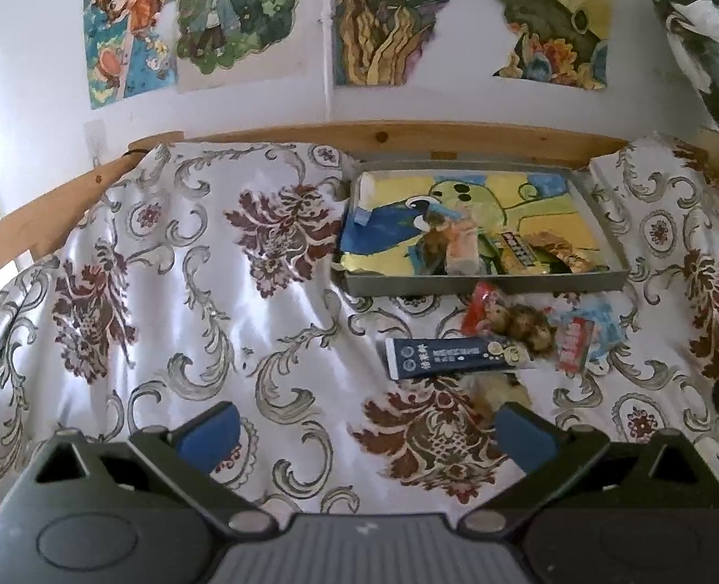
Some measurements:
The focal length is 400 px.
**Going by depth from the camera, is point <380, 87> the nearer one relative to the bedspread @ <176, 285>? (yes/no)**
no

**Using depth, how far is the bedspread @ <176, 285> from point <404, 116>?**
0.506 metres

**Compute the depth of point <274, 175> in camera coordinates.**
0.540 metres

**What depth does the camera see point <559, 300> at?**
0.437 metres

